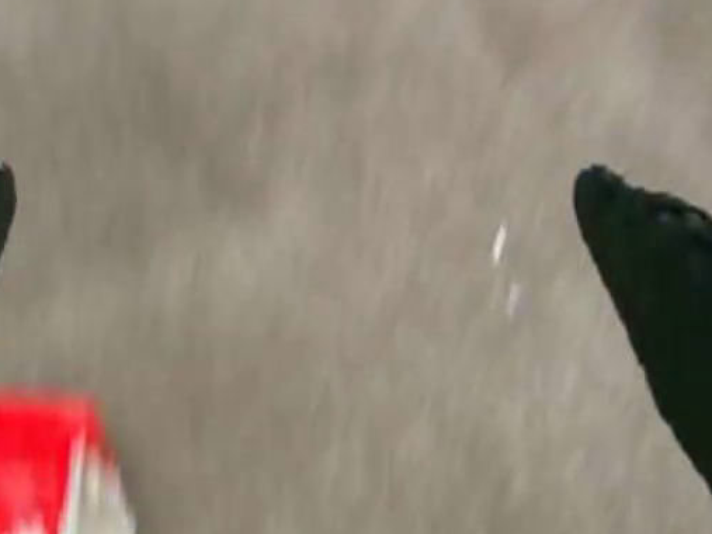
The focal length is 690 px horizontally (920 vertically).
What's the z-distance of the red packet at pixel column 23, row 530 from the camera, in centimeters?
I'd estimate 27.4cm.
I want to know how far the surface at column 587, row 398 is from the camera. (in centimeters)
Somewhere near 44.3cm.
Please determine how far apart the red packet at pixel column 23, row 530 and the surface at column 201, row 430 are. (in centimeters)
roughly 10.3cm
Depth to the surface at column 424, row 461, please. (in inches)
The camera is 15.5in from the surface at column 424, row 461.
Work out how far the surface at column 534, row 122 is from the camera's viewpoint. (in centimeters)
Roughly 52.9cm from the viewpoint.
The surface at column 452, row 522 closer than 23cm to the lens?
No
